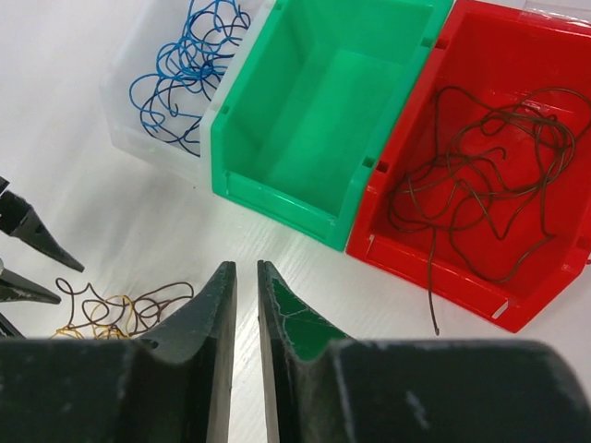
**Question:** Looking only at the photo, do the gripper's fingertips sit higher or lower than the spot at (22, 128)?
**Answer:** Lower.

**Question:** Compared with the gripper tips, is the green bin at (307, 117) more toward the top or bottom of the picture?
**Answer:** Top.

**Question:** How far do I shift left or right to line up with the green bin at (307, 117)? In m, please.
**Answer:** Right by 0.053 m.

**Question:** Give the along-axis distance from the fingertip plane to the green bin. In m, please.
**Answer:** 0.218 m.

